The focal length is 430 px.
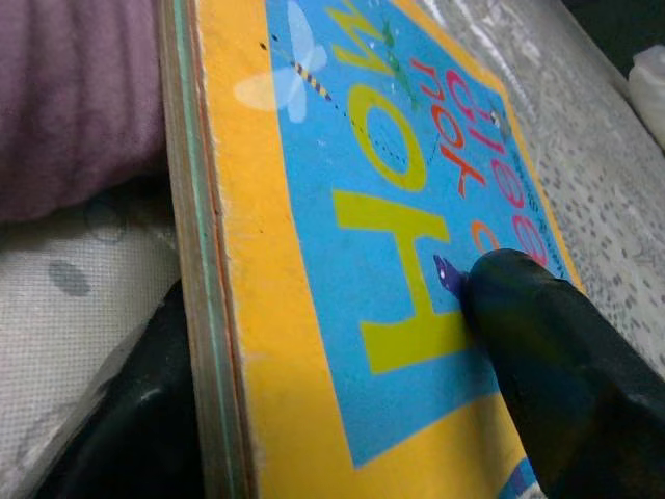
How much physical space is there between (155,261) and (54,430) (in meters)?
0.036

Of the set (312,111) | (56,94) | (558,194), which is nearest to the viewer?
(56,94)

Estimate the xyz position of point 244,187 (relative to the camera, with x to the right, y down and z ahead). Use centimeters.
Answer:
(-1.4, -0.9, 6.5)

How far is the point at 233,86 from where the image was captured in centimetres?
7.0

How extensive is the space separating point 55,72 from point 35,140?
0.010 metres

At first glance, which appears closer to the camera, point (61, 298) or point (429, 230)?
point (61, 298)

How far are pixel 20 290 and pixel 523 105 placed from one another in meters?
0.331

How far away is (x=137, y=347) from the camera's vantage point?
0.065 meters

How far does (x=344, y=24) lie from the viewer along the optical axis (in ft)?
0.371

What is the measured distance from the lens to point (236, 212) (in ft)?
0.203

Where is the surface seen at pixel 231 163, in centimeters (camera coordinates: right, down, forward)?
(-1.6, -1.3, 6.4)

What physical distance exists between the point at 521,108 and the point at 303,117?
27.4 cm

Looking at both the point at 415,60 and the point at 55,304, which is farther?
the point at 415,60

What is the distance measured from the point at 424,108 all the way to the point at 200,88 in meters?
0.086

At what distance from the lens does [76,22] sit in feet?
0.206

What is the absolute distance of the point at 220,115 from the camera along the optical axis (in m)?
0.066

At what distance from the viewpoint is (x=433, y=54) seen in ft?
0.536

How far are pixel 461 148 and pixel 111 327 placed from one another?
0.118 meters

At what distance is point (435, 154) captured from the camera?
0.126 m

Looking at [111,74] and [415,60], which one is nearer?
[111,74]

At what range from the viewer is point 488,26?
1.181 ft

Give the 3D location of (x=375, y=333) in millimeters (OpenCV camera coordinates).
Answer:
(7, 15, 76)

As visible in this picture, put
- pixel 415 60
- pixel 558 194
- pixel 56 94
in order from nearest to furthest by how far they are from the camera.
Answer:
1. pixel 56 94
2. pixel 415 60
3. pixel 558 194
